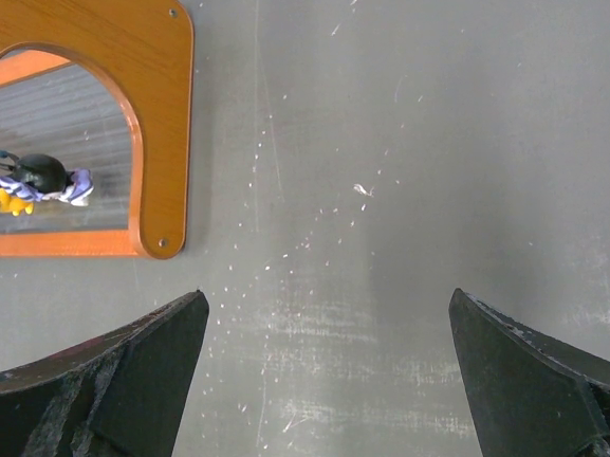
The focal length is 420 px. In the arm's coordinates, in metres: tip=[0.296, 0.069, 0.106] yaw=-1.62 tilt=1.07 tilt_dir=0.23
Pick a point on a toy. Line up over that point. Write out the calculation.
Toy: at (38, 178)
Going straight down, the gripper lands at: (404, 300)
Offset right in the image ≈ -0.243 m
Offset up in the image ≈ 0.083 m
Image right, in the arm's axes = (cos(yaw), sin(yaw)) = (cos(-1.62), sin(-1.62)) = (-0.049, -0.999)
Image up, in the arm's axes = (-sin(yaw), cos(yaw)) = (0.999, -0.049)
Move = offset right × image right + offset up × image up = -0.243 × (-0.049, -0.999) + 0.083 × (0.999, -0.049) = (0.095, 0.239) m
New position = tip + move = (0.296, 0.069) + (0.095, 0.239) = (0.391, 0.308) m
Length of the move = √(0.095² + 0.239²) = 0.257 m
Lined up before the move (within 0.02 m)? 0.257 ≥ 0.02, so no
